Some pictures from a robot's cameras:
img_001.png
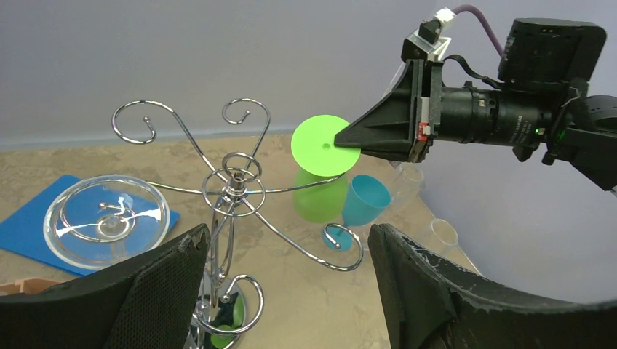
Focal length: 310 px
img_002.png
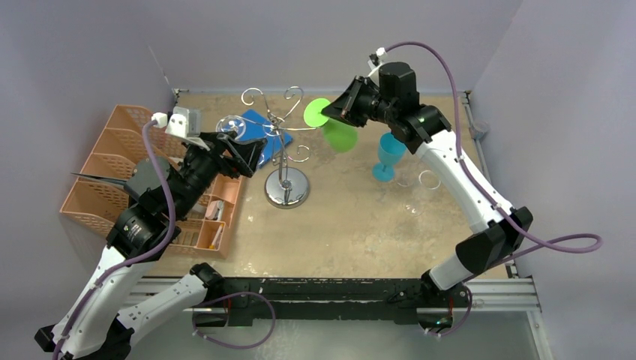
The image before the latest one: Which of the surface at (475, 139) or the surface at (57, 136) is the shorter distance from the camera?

The surface at (475, 139) is closer to the camera.

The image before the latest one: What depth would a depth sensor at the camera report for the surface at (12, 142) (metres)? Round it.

The depth is 0.59 metres.

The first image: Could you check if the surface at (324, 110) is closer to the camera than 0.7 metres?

No.

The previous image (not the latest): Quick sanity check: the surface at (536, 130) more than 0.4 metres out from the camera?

No.

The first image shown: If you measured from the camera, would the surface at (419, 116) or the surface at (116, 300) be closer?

The surface at (116, 300), I think.

